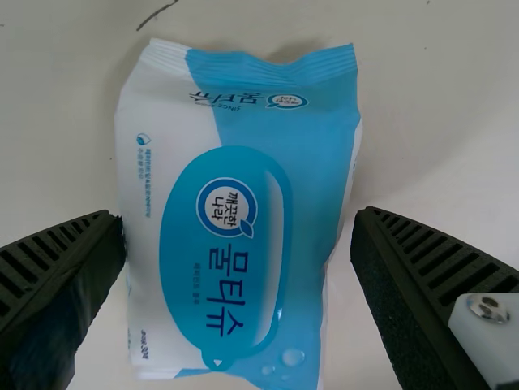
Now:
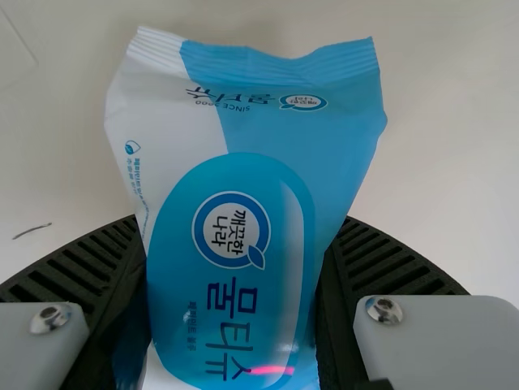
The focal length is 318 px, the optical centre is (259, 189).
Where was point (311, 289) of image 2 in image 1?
moved
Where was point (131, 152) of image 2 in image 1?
moved
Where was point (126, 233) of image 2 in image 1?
on the gripper
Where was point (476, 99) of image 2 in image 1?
out of view
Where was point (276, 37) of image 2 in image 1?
out of view
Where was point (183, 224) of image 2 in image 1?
moved
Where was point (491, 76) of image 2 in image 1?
out of view
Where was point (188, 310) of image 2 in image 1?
moved
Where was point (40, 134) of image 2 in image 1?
out of view
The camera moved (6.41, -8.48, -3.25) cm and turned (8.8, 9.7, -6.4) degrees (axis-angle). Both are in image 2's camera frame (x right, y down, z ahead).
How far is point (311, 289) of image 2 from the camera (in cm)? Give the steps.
In image 1: it moved, so can't triangulate
Depth by eye ~ 9.0 cm
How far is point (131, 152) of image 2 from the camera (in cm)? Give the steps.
In image 1: it moved, so can't triangulate
Depth by eye ~ 9.0 cm
